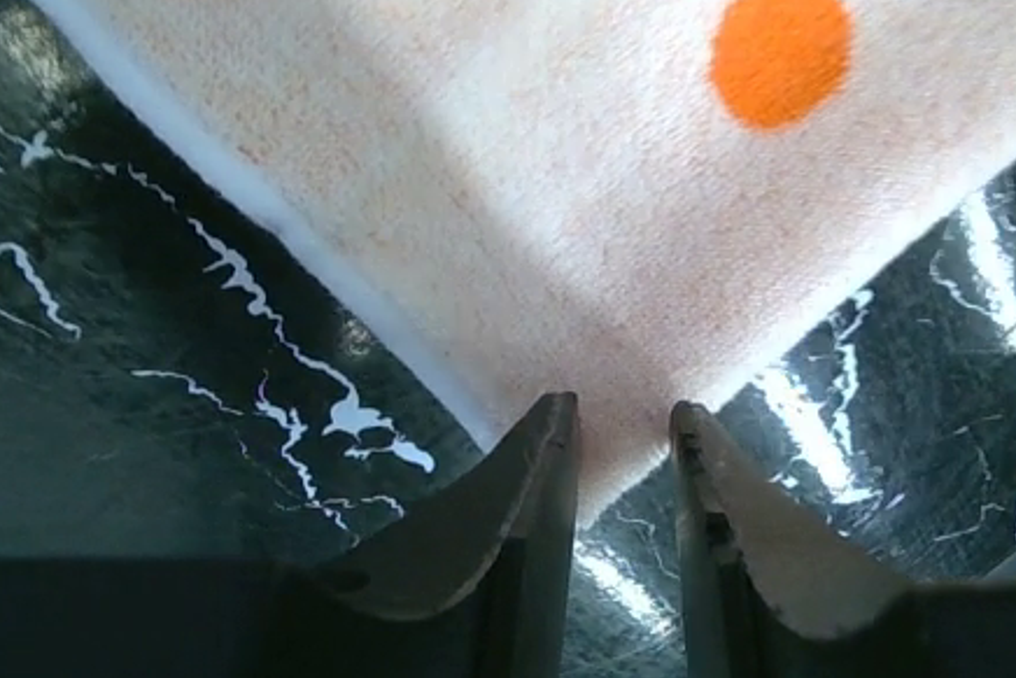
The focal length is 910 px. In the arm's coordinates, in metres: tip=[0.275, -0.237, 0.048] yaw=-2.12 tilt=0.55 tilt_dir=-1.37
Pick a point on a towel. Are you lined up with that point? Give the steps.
Towel: at (593, 50)
Going straight down, the gripper lands at: (586, 371)
Error right in the image ~ 0.005 m
Error up in the image ~ 0.055 m
Image right, in the arm's axes = (cos(yaw), sin(yaw)) = (cos(-2.12), sin(-2.12)) = (-0.522, -0.853)
Image up, in the arm's axes = (-sin(yaw), cos(yaw)) = (0.853, -0.522)
Move = error right * image right + error up * image up = 0.005 * (-0.522, -0.853) + 0.055 * (0.853, -0.522) = (0.044, -0.033) m
Target = tip + move = (0.275, -0.237) + (0.044, -0.033) = (0.319, -0.270) m
Distance to move = sqrt(0.044**2 + (-0.033)**2) = 0.055 m
Lined up (within 0.02 m)? 0.055 >= 0.02, so no
